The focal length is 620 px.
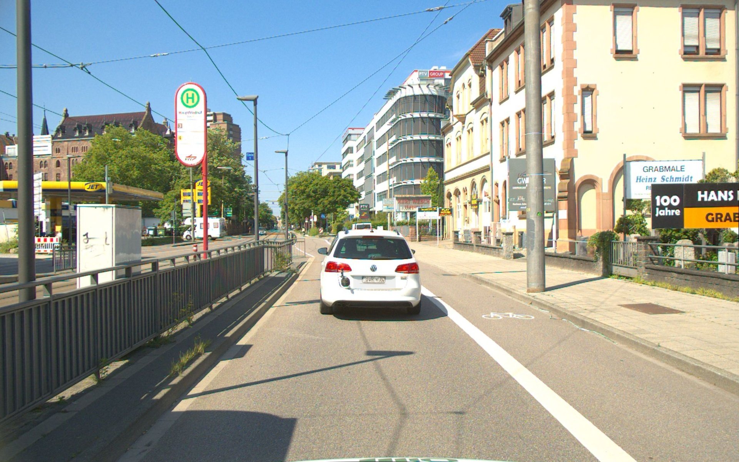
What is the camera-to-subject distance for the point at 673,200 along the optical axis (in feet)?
49.6

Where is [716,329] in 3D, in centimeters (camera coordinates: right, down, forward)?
(448, 128, 817)

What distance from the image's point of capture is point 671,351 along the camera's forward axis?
7.26 m

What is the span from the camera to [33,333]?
439 cm

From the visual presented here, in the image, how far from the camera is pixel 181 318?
812cm

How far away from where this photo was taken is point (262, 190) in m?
17.2

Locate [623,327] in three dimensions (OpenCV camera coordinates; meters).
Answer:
(3.44, 1.32, 8.60)

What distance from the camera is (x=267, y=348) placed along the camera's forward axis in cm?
762

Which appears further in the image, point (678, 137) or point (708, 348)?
point (678, 137)

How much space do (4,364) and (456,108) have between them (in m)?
47.8

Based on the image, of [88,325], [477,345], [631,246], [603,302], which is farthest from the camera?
[631,246]

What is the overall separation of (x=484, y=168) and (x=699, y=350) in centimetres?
3481

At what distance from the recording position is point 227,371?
636cm

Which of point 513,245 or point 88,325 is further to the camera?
point 513,245

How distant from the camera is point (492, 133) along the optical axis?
3919cm

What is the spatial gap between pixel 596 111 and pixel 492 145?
1146 centimetres

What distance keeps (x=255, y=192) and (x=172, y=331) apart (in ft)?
29.9

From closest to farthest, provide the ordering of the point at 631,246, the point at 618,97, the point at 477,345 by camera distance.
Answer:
the point at 477,345, the point at 631,246, the point at 618,97

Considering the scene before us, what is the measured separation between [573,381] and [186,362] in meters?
3.83

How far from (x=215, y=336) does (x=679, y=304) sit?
25.6 ft

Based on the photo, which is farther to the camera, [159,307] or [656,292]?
[656,292]

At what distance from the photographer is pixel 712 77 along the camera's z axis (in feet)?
93.6

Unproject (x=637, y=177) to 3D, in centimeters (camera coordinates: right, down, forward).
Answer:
(748, -136, 1774)
